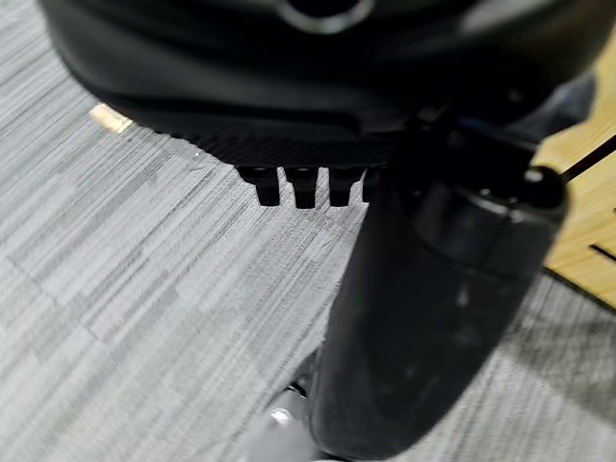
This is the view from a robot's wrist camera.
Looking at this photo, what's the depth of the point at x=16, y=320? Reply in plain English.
Its depth is about 23.5 inches.
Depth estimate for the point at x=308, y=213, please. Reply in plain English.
It's about 27.3 inches away.
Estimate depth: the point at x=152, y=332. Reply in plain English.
About 23.3 inches.
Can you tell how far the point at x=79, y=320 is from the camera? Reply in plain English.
23.5 inches or so.
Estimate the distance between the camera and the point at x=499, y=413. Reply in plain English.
Roughly 21.4 inches.
